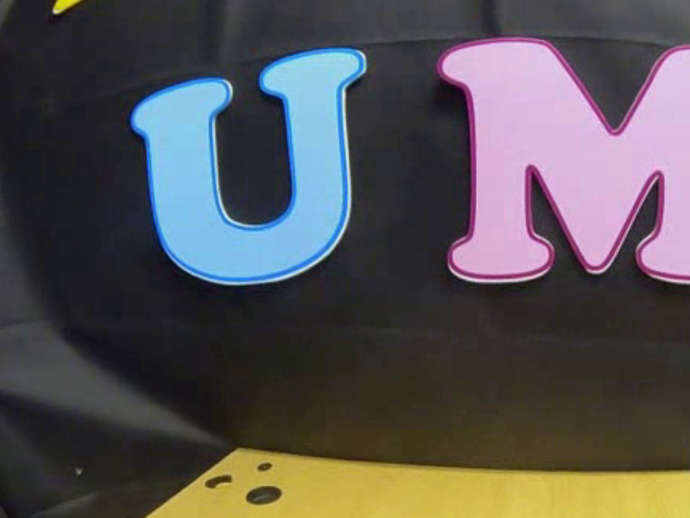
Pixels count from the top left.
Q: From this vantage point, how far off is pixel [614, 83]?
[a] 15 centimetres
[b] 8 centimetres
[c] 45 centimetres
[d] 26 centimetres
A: c
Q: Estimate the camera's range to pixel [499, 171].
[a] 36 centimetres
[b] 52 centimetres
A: b
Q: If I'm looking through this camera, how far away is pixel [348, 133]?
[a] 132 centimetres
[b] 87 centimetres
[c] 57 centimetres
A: c
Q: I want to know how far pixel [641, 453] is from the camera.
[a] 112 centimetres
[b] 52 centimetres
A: b
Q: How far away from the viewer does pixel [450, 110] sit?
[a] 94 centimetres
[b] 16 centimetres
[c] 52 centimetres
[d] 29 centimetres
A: c
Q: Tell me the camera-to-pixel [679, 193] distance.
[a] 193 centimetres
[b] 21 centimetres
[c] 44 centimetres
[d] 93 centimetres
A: c
